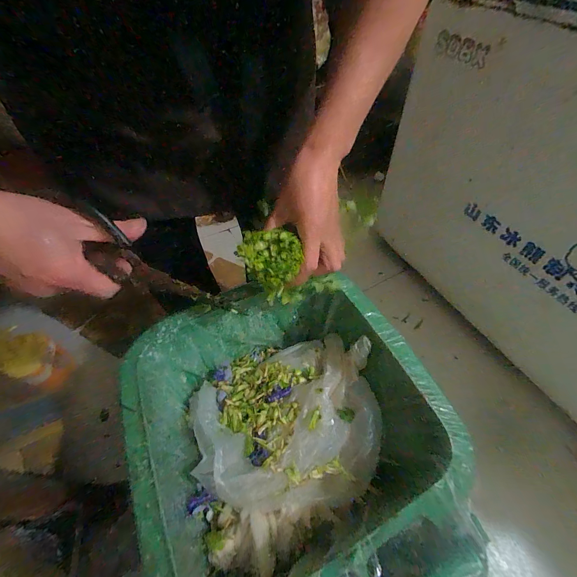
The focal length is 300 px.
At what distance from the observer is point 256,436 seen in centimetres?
49.4

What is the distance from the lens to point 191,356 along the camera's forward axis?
551 mm

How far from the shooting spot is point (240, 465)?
0.457 m

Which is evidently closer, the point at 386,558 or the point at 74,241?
the point at 74,241

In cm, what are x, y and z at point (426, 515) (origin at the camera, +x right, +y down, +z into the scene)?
(15.2, 25.0, 32.8)

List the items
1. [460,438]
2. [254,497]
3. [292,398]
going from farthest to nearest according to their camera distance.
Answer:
[292,398], [254,497], [460,438]

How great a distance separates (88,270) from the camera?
0.281 meters

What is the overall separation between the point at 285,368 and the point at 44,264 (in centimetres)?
42.2

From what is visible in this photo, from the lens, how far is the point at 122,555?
1.574 feet

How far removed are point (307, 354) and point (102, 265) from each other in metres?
0.403

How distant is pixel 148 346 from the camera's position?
46.4 centimetres

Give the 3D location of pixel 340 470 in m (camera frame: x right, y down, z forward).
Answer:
(0.080, 0.284, 0.464)

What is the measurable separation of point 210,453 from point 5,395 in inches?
20.60

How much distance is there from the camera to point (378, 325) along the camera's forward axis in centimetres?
47.6

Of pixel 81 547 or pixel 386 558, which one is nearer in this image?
pixel 386 558

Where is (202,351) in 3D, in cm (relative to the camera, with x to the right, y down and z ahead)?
(-16.3, 11.9, 56.2)

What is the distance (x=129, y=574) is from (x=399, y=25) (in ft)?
2.667

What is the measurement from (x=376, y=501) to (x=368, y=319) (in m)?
0.262

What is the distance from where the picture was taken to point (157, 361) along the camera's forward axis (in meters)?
0.494

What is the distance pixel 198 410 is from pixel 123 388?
0.140m

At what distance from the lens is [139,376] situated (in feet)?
1.441

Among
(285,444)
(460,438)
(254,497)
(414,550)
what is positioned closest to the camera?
(414,550)

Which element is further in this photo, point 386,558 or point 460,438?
point 460,438
